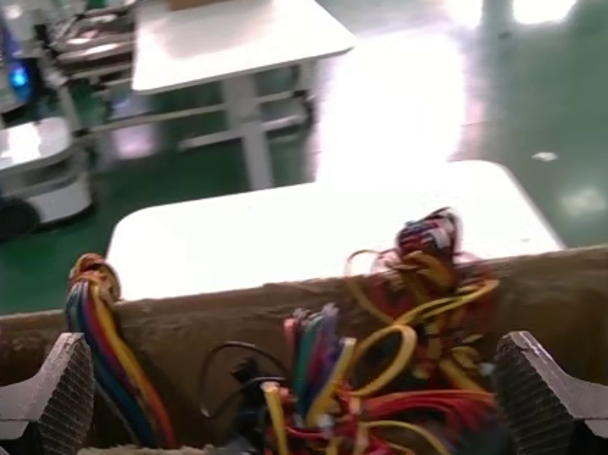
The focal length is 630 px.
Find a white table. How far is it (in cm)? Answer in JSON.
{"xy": [326, 229], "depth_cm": 85.8}
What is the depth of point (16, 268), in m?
2.391
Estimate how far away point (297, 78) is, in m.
3.126
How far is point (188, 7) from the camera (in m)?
2.270
